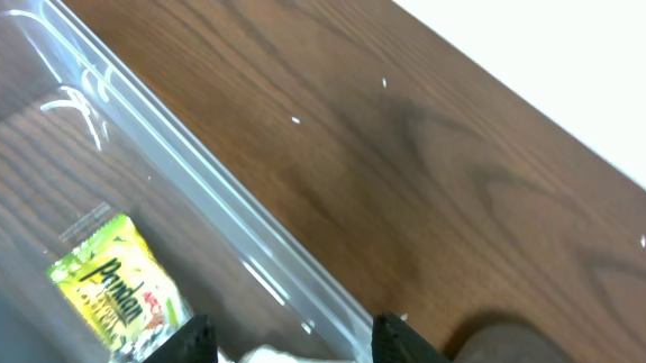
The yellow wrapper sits 6.5 inches from the gripper's fingertips.
